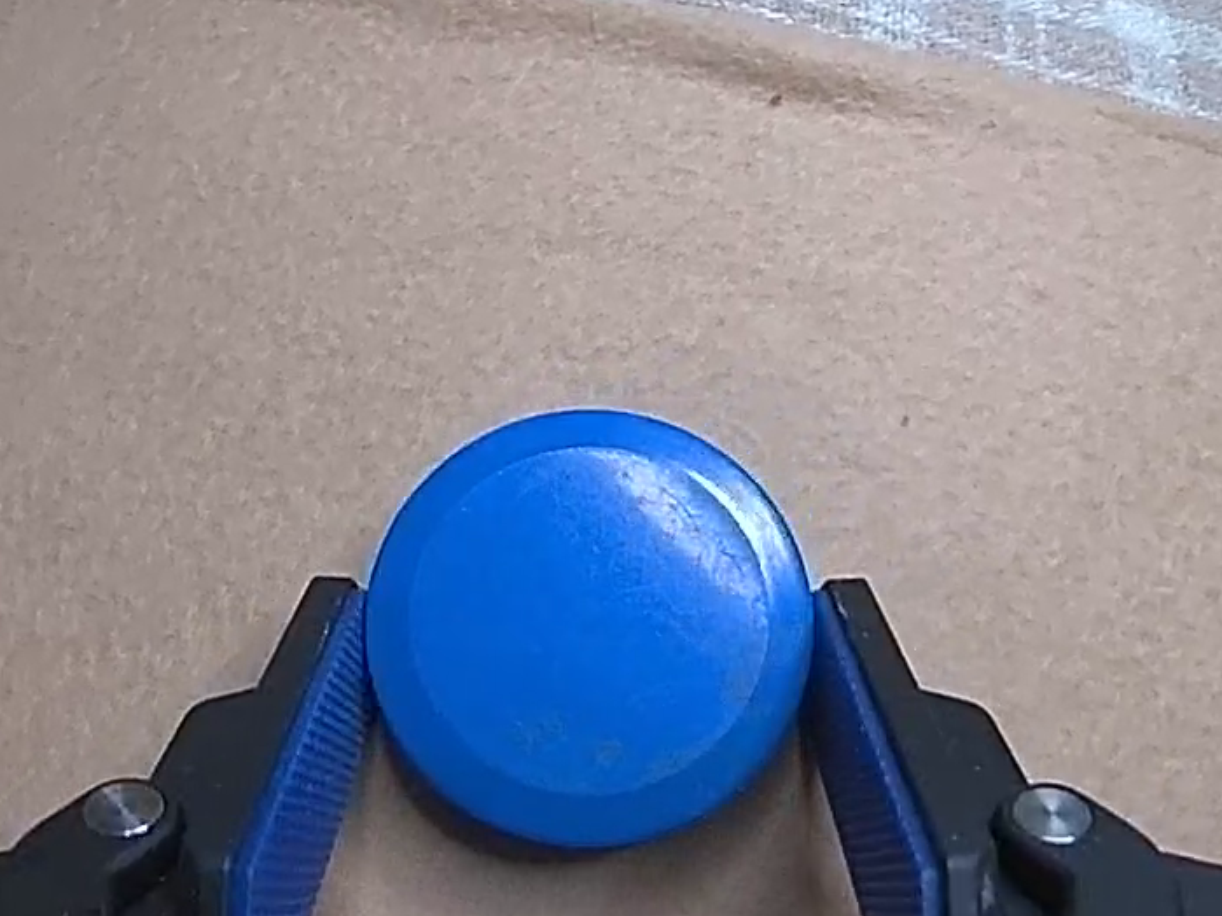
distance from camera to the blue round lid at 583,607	4 inches
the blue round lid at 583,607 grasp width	2 inches
